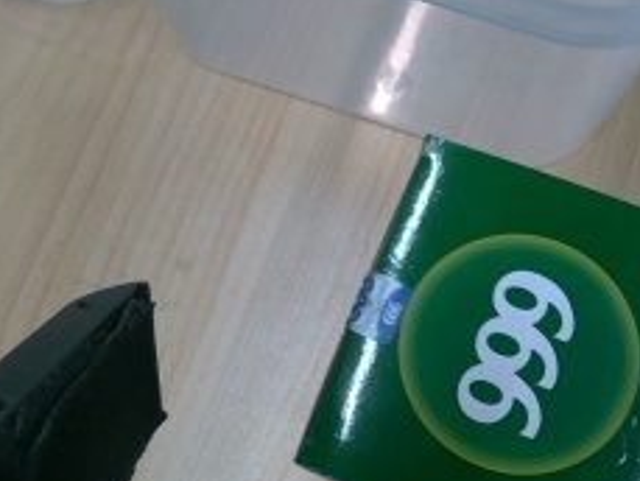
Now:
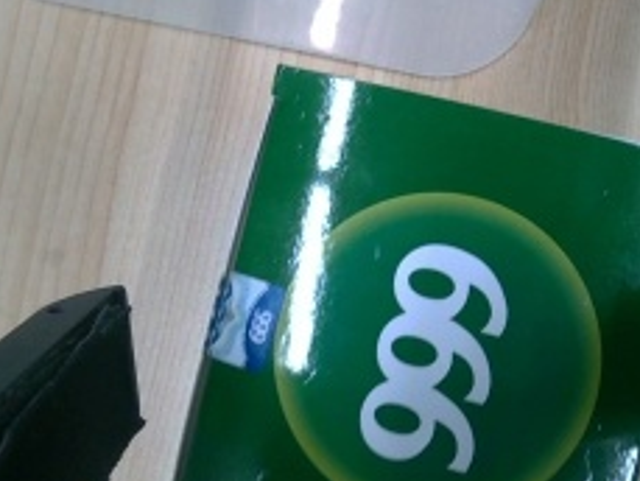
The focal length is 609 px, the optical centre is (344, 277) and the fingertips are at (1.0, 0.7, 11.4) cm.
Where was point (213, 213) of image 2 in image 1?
[321, 247]
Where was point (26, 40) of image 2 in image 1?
[191, 96]
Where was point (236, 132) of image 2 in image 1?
[348, 188]
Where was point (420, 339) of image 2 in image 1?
[509, 336]
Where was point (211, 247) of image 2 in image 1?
[317, 273]
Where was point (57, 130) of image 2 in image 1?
[204, 167]
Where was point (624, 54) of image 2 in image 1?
out of view
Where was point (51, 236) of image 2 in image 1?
[185, 249]
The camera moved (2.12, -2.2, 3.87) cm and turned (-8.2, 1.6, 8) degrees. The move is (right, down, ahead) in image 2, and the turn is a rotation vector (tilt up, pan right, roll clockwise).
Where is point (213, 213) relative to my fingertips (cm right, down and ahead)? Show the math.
Match in image 1: (321, 247)
Lens distortion: small
Without the rotation = (321, 247) rotated by (8.2, -1.6, -8) degrees = (293, 163)
Shift in x = 293 - 213 = 80 px
Pixels from centre = 293 - 344 = -51 px
Depth = (focal length * move right - pixels from centre * move ahead) / shift = (609 * 2.12 - (-51) * 3.87) / 80 = (1291.08 - (-197.37)) / 80 = 1488.45 / 80 = 18.6 cm
Right of the camera = (x - centre x) * depth / focal length = (213 - 344) * 18.6 / 609 = -4.0 cm
Down from the camera = (y - centre y) * depth / focal length = (213 - 277) * 18.6 / 609 = -2.0 cm
From the fingertips = (right, down, depth) - fingertips = (-4.0, -2.0, 18.6) - (1.0, 0.7, 11.4) = (-5.0, -2.7, 7.2) cm
Would closing now pinch that exact spot? no
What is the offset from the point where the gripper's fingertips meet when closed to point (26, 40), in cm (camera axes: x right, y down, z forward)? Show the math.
Match in image 1: (191, 96)
Lens distortion: small
Without the rotation = (191, 96) rotated by (8.2, -1.6, -8) degrees = (133, 21)
Shift in x = 133 - 26 = 107 px
Pixels from centre = 133 - 344 = -211 px
Depth = (focal length * move right - pixels from centre * move ahead) / shift = (609 * 2.12 - (-211) * 3.87) / 107 = (1291.08 - (-816.57)) / 107 = 2107.65 / 107 = 19.7 cm
Right of the camera = (x - centre x) * depth / focal length = (26 - 344) * 19.7 / 609 = -10.3 cm
Down from the camera = (y - centre y) * depth / focal length = (40 - 277) * 19.7 / 609 = -7.7 cm
From the fingertips = (right, down, depth) - fingertips = (-10.3, -7.7, 19.7) - (1.0, 0.7, 11.4) = (-11.3, -8.4, 8.3) cm
Would closing now pinch that exact spot? no
